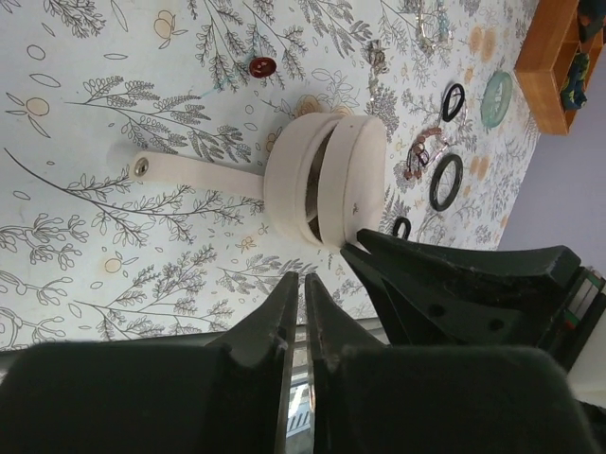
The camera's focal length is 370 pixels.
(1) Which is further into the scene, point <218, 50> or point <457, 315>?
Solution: point <218, 50>
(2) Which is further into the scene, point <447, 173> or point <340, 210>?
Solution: point <447, 173>
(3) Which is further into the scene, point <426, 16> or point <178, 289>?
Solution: point <426, 16>
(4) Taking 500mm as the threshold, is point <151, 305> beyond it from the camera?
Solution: No
